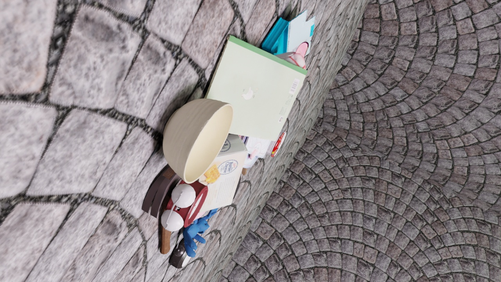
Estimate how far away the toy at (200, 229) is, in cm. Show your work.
Edges: (210, 210), (192, 257)
Actual size ≈ 14.5 cm
Size in the image = sqrt((210 - 192)^2 + (257 - 210)^2) = 50 px
Focal length ≈ 360 px
Distance from the camera = focal length * actual size / size in the image = 360 * 14.5 / 50 = 104.4 cm
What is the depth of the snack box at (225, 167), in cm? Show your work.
Edges: (233, 134), (209, 210)
Actual size ≈ 18.0 cm
Size in the image = sqrt((233 - 209)^2 + (210 - 134)^2) = 80 px
Distance from the camera = focal length * actual size / size in the image = 360 * 18.0 / 80 = 81.0 cm
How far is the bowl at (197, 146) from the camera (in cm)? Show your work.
Edges: (224, 102), (185, 182)
Actual size ≈ 15.1 cm
Size in the image = sqrt((224 - 185)^2 + (182 - 102)^2) = 89 px
Distance from the camera = focal length * actual size / size in the image = 360 * 15.1 / 89 = 61.1 cm
